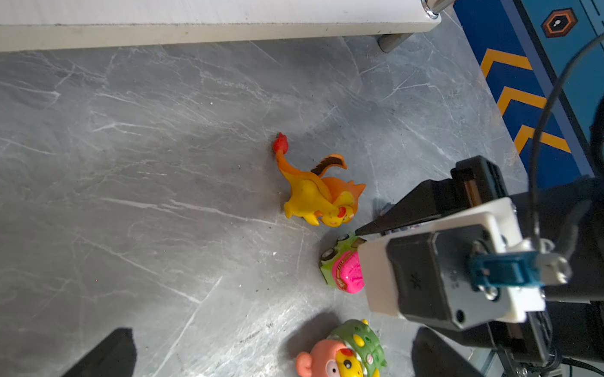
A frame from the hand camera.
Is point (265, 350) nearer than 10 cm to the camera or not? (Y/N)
N

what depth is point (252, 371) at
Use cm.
About 19.8 cm from the camera.

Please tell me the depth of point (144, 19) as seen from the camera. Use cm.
Maybe 14.0 cm.

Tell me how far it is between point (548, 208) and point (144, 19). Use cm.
It's about 23.2 cm.

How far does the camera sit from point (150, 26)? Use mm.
It's roughly 143 mm from the lens.

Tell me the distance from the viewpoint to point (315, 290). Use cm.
Roughly 24.3 cm from the viewpoint.

